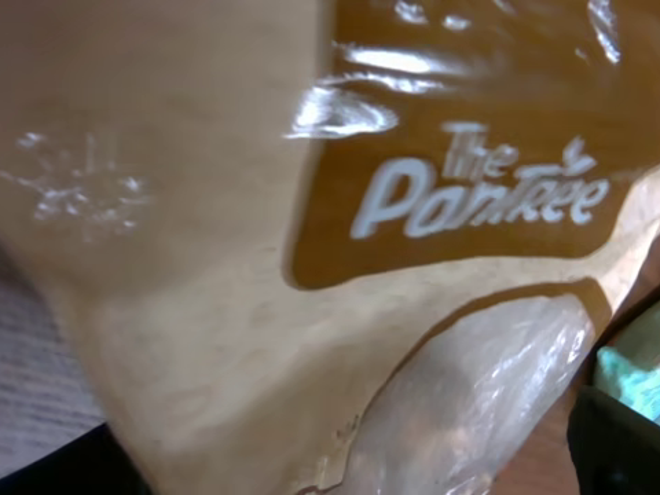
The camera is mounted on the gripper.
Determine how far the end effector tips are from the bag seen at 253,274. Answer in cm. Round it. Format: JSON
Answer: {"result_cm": 6}
